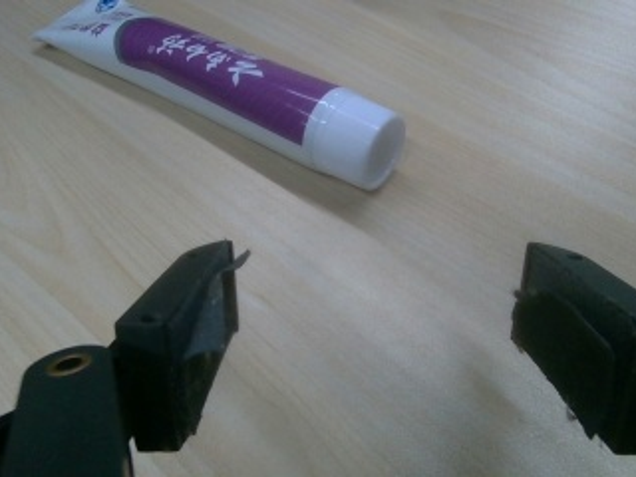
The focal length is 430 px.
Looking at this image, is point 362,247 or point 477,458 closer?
point 477,458

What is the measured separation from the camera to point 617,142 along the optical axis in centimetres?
15.6

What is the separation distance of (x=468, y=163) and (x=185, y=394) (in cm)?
12.9

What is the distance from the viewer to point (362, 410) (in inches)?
4.69

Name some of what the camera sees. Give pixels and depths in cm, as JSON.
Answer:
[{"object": "tube", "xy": [235, 84], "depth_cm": 15.2}, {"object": "bench", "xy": [511, 120], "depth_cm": 16.7}]

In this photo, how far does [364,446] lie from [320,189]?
0.285 feet

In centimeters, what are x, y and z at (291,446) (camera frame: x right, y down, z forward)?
(-0.7, 5.6, 11.7)

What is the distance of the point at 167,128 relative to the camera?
0.186m

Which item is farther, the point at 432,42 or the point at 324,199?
the point at 432,42

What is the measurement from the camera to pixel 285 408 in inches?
4.81

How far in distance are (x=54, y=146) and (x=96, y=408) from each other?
17.0 centimetres

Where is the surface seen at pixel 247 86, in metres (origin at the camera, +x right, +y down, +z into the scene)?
(-0.024, -0.052, 0.150)

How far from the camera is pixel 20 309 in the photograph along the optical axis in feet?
0.489

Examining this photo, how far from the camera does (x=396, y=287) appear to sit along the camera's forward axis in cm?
13.7

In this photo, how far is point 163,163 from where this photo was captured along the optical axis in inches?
6.91

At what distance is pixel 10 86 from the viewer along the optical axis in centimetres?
21.4

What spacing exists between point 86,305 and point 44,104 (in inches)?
4.44

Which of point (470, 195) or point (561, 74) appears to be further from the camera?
point (561, 74)
